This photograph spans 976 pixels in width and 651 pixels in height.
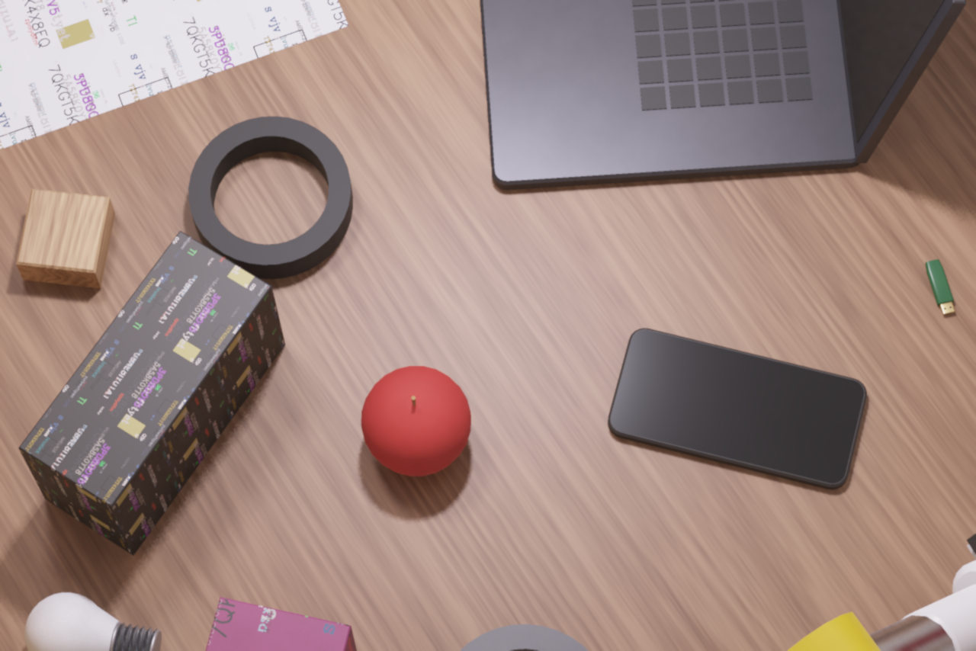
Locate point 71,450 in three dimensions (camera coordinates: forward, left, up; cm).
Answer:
(170.9, 24.6, -7.4)

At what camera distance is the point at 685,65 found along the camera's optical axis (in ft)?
6.202

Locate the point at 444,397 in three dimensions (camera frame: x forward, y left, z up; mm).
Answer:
(1761, 27, -44)

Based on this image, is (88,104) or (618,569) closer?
(618,569)

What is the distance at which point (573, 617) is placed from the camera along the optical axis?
5.805ft

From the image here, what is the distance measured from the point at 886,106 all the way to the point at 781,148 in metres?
0.095

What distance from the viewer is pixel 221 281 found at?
5.730 feet

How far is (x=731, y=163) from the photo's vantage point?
1.866 metres

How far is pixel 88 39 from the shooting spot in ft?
6.298

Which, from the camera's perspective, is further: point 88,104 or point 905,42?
point 88,104

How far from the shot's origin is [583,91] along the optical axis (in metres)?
1.886

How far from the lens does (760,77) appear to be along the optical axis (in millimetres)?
1888

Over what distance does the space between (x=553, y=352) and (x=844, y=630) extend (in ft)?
1.351

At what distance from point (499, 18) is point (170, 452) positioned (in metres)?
0.380

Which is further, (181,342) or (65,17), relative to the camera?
(65,17)

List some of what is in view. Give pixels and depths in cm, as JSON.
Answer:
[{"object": "box", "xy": [155, 392], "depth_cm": 172.1}]

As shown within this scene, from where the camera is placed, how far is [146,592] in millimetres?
1780

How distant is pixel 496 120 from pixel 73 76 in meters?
0.282
